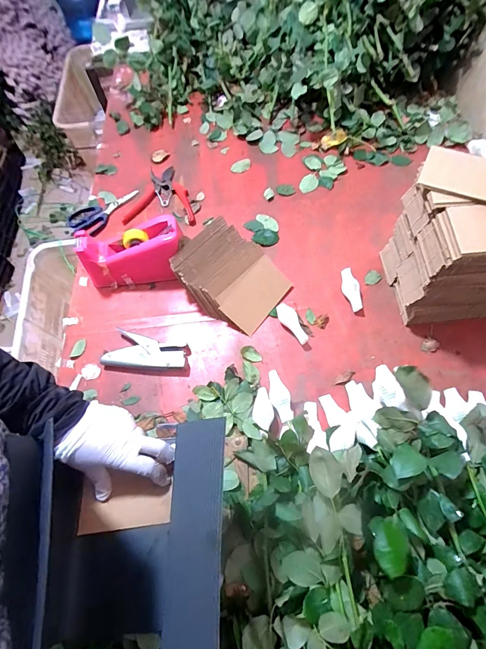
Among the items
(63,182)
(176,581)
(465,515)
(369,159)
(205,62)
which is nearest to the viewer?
(176,581)

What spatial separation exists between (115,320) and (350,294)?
457 mm

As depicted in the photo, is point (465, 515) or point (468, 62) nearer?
point (465, 515)

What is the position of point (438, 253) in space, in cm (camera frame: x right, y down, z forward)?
(28.0, -10.0, 45.9)

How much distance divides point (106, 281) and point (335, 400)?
1.613ft

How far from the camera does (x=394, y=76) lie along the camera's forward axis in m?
0.83

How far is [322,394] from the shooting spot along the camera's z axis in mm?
555

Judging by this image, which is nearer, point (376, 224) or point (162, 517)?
point (162, 517)

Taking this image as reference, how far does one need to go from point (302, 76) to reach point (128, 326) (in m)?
0.70

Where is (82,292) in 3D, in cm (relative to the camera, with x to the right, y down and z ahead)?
(-33.0, -6.3, 69.4)

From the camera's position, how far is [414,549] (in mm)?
375

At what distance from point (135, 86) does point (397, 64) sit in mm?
649

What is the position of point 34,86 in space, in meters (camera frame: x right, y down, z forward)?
(-1.204, -1.372, 2.029)

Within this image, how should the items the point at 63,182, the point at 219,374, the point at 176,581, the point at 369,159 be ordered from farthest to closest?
1. the point at 63,182
2. the point at 369,159
3. the point at 219,374
4. the point at 176,581

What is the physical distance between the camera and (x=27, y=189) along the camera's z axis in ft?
6.27

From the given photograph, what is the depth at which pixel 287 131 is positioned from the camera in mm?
845

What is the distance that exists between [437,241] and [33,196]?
6.926ft

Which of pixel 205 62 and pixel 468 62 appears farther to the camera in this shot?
pixel 205 62

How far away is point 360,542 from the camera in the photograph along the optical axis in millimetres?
447

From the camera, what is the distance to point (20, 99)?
6.579 ft

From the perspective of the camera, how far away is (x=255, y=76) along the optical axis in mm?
954

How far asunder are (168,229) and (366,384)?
1.477 feet

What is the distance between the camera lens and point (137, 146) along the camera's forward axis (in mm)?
1144
